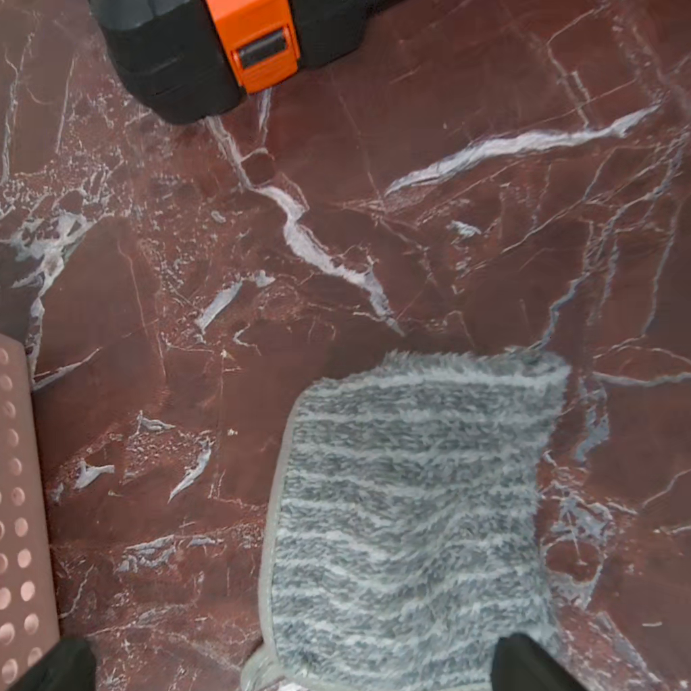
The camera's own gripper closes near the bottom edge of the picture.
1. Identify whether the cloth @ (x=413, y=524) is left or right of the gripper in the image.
Right
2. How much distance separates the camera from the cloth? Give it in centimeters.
17.0 cm
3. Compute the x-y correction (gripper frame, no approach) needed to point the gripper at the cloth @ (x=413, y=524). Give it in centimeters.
Right 4.4 cm and down 2.8 cm
